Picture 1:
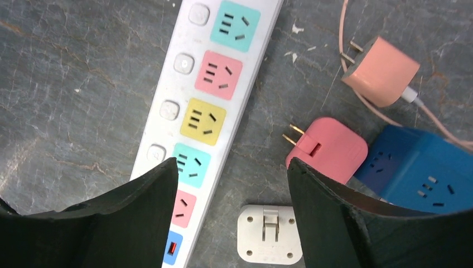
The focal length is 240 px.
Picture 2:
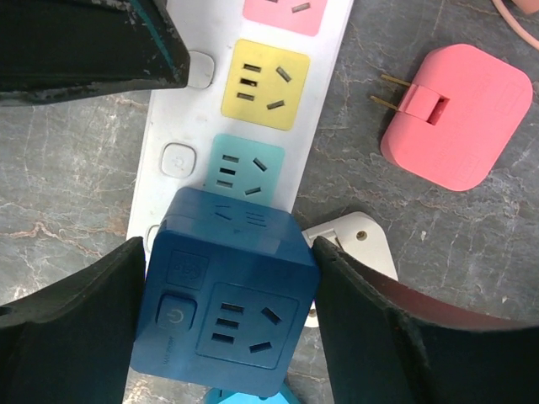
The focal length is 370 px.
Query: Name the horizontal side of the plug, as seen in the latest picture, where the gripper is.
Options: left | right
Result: left
